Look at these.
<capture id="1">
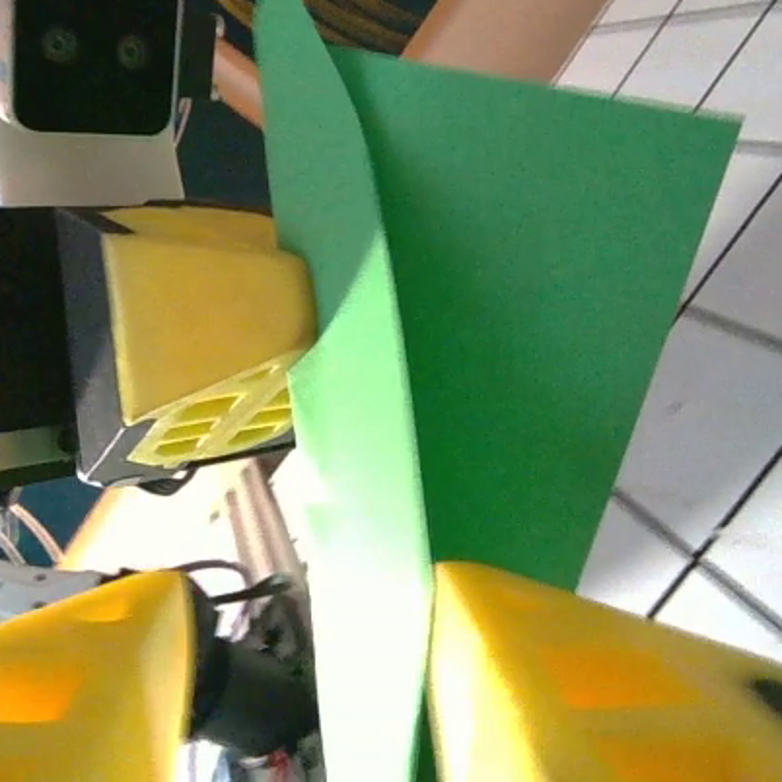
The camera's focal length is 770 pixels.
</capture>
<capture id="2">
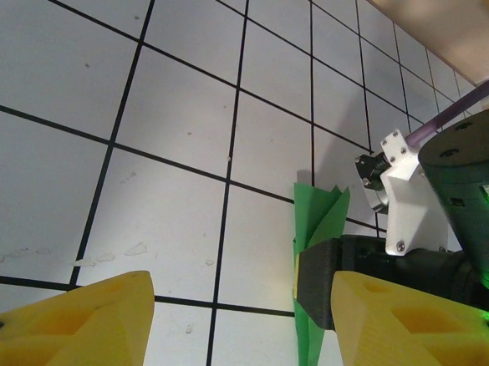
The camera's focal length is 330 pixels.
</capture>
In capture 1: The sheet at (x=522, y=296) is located 5 cm from the end effector's fingertips.
